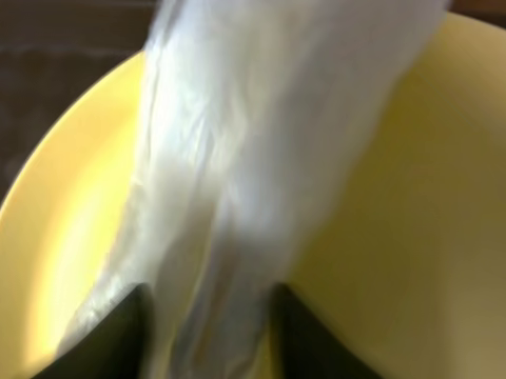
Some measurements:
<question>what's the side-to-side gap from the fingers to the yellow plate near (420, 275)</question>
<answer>Just about 5.9 centimetres right.</answer>
